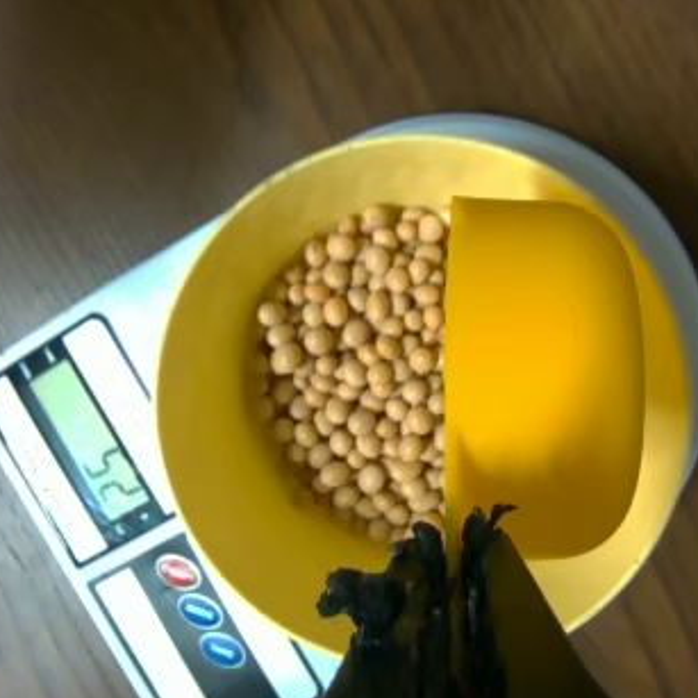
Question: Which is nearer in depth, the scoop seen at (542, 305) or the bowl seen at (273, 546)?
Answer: scoop

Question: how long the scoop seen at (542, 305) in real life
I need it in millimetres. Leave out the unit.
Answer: 60

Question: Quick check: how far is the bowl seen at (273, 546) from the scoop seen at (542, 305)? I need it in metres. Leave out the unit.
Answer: 0.103

